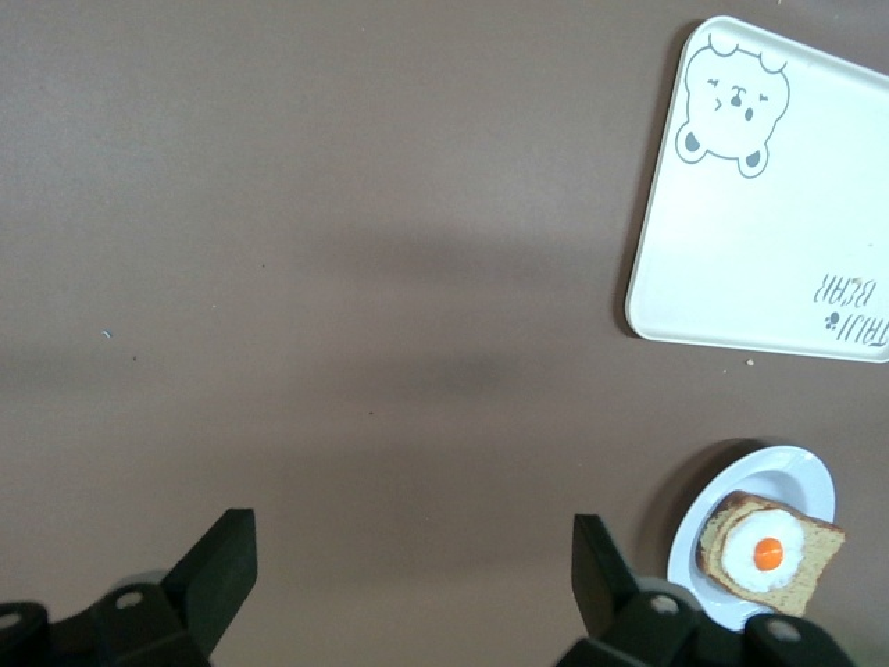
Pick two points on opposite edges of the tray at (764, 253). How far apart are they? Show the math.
True span ≈ 27.5 cm
Edge pixels: (755, 349), (786, 39)
Span in pixels = √((786 − 755)² + (349 − 39)²) = 312 px
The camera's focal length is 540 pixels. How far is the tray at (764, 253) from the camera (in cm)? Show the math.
Depth = focal length × true span ÷ span in pixels = 540 × 27.5 ÷ 312 = 47.6 cm
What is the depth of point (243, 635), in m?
0.435
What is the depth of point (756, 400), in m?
0.554
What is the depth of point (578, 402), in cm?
48.3
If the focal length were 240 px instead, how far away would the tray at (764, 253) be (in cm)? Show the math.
Depth = focal length × true span ÷ span in pixels = 240 × 27.5 ÷ 312 = 21.2 cm
